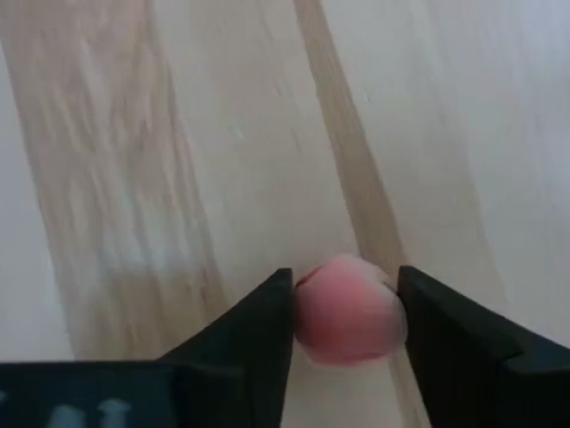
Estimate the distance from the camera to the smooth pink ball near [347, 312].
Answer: About 9.4 cm.
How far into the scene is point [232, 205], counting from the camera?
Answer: About 12.0 cm.
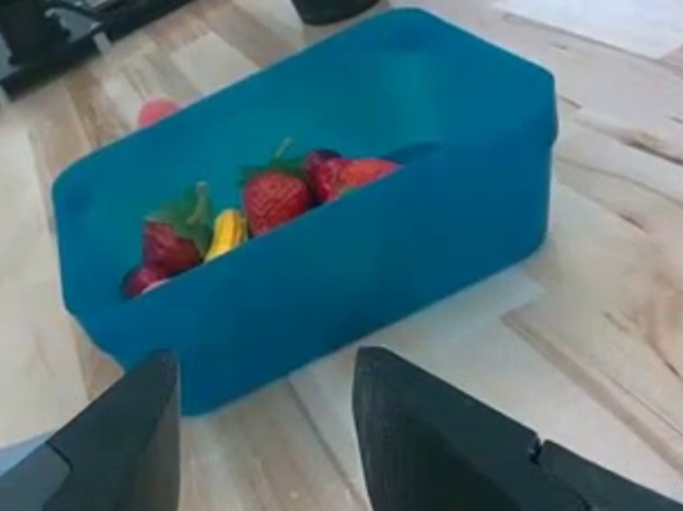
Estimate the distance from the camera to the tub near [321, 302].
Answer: About 26.8 cm.
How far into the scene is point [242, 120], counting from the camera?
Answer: About 34.7 cm.
